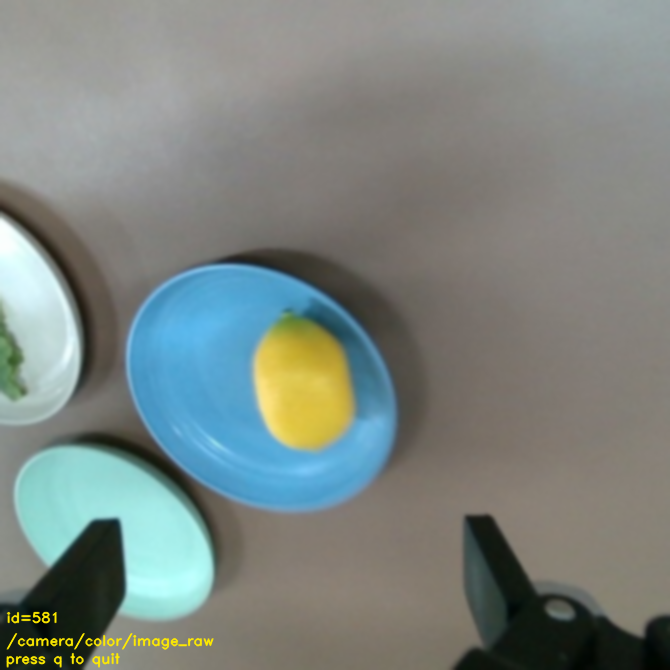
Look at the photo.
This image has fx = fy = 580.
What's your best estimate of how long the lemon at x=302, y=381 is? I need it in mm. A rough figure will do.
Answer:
87 millimetres.
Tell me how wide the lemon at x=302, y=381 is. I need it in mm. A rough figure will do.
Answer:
58 millimetres.
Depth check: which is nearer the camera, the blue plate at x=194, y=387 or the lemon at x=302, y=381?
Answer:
The lemon.
